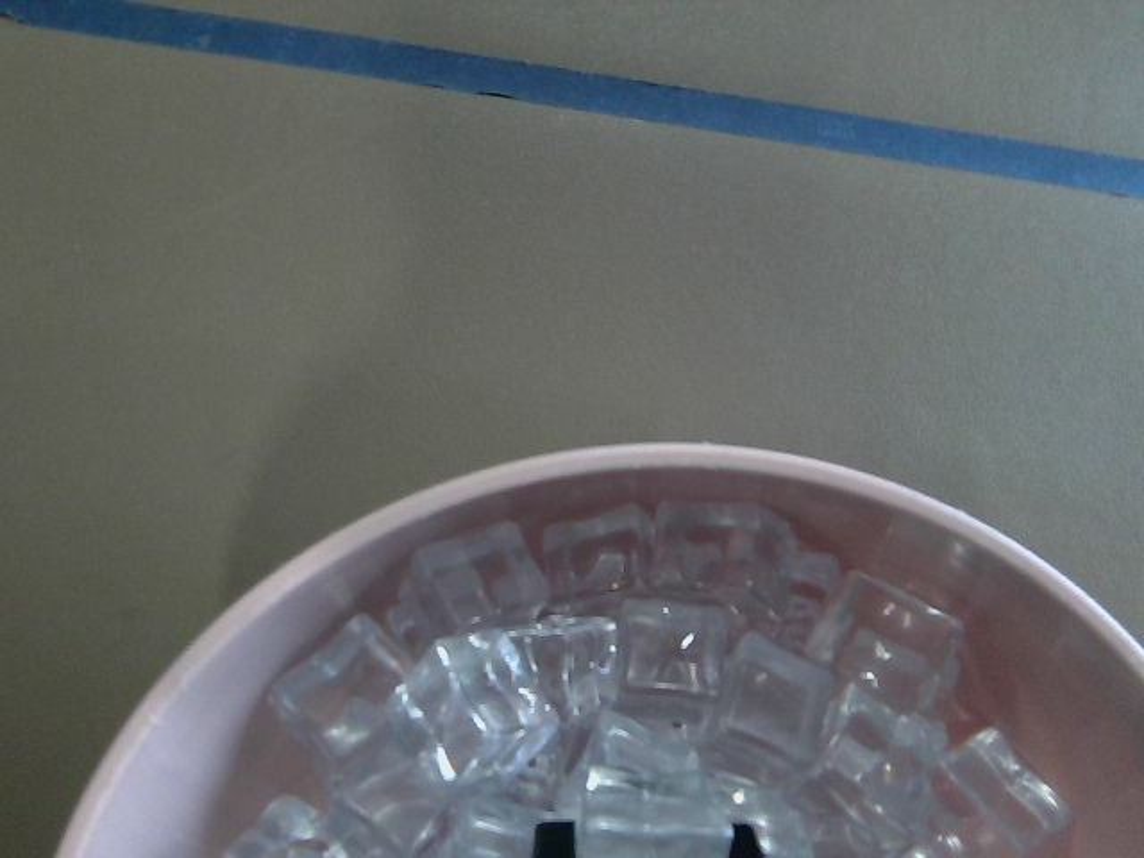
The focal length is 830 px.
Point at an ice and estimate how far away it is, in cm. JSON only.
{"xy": [887, 642], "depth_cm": 16.7}
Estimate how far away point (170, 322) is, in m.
0.22
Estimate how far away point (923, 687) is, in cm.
16.9
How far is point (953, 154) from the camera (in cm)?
22.2
